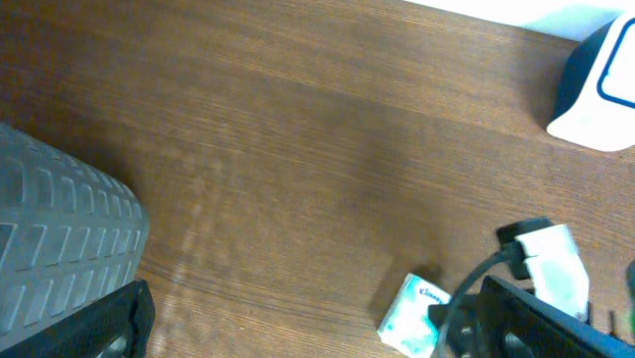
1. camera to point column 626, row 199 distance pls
15 inches
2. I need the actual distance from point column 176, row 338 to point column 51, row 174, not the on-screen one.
9 inches
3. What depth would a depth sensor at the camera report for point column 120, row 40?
17 inches
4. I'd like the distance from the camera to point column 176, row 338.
14 inches
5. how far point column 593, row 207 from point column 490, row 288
16 inches
